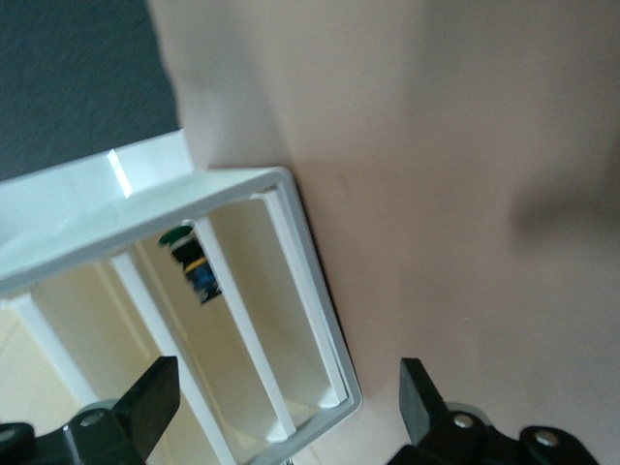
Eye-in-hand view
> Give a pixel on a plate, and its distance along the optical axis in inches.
I can't answer that: there isn't a plate in the photo.
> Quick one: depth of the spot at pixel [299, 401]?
17.3 in
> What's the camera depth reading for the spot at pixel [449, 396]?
10.3 in
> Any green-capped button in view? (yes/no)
yes
